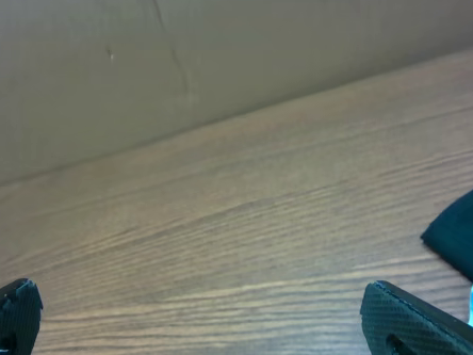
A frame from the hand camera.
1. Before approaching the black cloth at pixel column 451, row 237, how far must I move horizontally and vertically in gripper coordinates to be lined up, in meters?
It's 0.193 m right and 0.084 m down.
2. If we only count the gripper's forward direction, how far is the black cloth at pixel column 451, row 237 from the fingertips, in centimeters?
About 15.0 cm along the axis.
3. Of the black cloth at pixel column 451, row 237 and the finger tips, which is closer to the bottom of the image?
The finger tips are closer to the bottom edge than the black cloth at pixel column 451, row 237.
